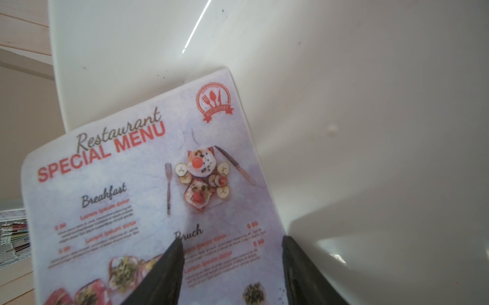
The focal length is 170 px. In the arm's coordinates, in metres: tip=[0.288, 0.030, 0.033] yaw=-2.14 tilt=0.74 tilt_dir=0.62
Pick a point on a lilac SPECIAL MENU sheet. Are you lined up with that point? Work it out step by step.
Lilac SPECIAL MENU sheet: at (153, 176)
Going straight down, the gripper lands at: (244, 248)
Offset right in the image ≈ -0.051 m
Offset up in the image ≈ 0.034 m
Image right, in the arm's axes = (cos(yaw), sin(yaw)) = (cos(-2.14), sin(-2.14)) = (-0.539, -0.842)
Image up, in the arm's axes = (-sin(yaw), cos(yaw)) = (0.842, -0.539)
Move = offset right × image right + offset up × image up = -0.051 × (-0.539, -0.842) + 0.034 × (0.842, -0.539) = (0.056, 0.025) m
Goal = tip + move = (0.288, 0.030) + (0.056, 0.025) = (0.344, 0.055) m
Length of the move = √(0.056² + 0.025²) = 0.061 m
Lined up (within 0.02 m)? 0.061 ≥ 0.02, so no
